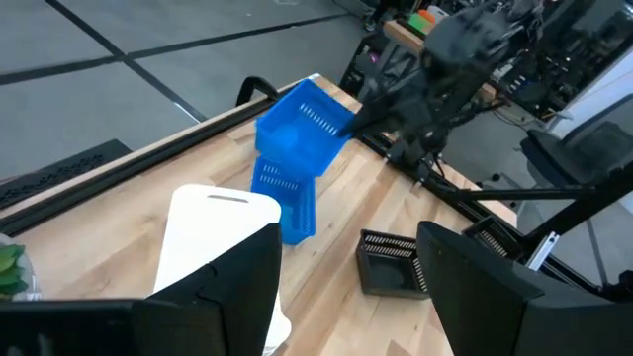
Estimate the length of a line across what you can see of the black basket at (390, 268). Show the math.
Real size ≈ 11.5 cm
Opposite edges: (390, 296), (396, 236)
Size in the image = √((396 − 390)² + (296 − 236)²) = 60 px
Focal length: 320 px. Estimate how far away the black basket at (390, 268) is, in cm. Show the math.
Depth = focal length × real size ÷ size in the image = 320 × 11.5 ÷ 60 = 61.3 cm
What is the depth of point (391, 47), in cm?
205.9
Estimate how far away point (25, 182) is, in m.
0.57
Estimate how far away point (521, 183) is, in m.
2.98
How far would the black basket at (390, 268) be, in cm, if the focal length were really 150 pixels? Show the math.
Depth = focal length × real size ÷ size in the image = 150 × 11.5 ÷ 60 = 28.8 cm
